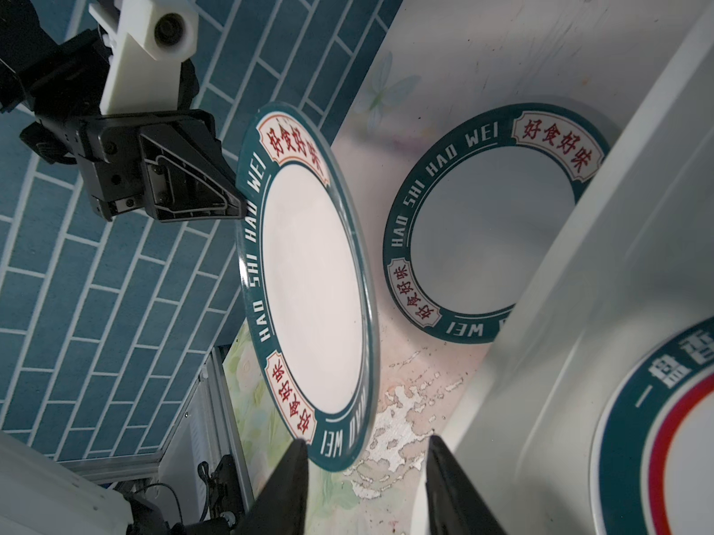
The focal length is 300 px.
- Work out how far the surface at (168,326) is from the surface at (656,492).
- around 612 mm
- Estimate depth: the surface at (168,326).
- around 528 mm
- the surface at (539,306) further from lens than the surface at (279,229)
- no
